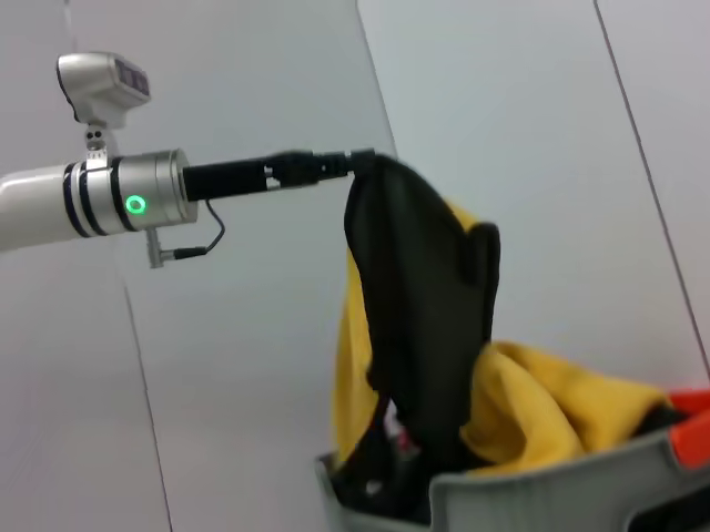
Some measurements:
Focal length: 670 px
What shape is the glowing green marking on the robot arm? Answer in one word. Ring
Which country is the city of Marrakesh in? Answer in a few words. Morocco
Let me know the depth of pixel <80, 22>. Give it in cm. 78.1 cm
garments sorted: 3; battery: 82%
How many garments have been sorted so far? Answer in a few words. 3 garments
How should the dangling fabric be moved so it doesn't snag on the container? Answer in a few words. Lift it slowly straight up
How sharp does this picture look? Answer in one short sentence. The picture is rather soft, with the fabric and bin looking blurry.
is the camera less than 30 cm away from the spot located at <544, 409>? No
